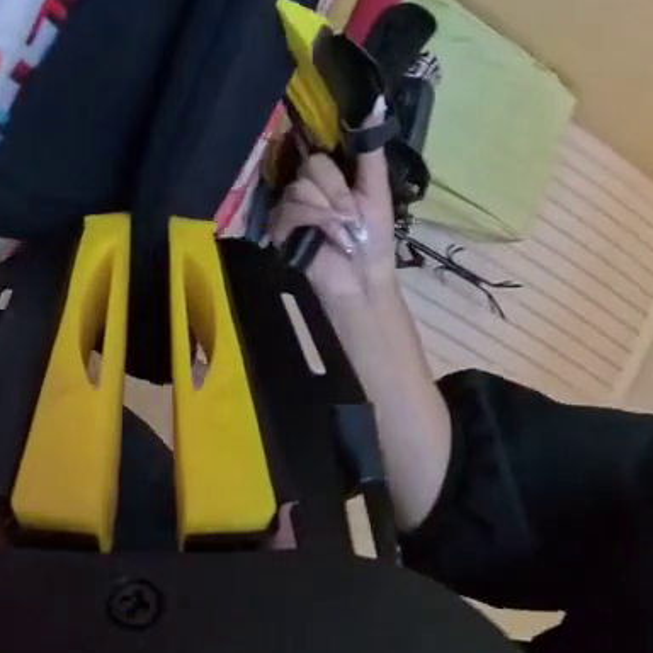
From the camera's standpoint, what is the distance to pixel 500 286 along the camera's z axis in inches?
98.85

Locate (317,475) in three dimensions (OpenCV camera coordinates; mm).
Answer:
(-1, 23, 76)

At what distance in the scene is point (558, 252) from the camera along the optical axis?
8.248 feet

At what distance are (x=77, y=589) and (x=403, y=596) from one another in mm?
40

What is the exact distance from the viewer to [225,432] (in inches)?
3.01

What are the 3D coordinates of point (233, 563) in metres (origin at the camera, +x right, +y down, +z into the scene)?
(-0.010, 0.030, 0.057)

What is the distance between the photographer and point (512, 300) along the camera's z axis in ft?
8.33

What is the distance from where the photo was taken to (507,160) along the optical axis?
2172mm

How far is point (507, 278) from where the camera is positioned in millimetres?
2505

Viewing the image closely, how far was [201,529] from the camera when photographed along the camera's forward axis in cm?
6.6

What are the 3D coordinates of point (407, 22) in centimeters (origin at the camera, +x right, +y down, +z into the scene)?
(13.9, -40.3, 58.8)

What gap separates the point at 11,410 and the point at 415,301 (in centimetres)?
244.8

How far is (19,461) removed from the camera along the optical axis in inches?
2.43

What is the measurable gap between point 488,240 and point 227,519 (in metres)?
2.53

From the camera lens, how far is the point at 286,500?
72mm
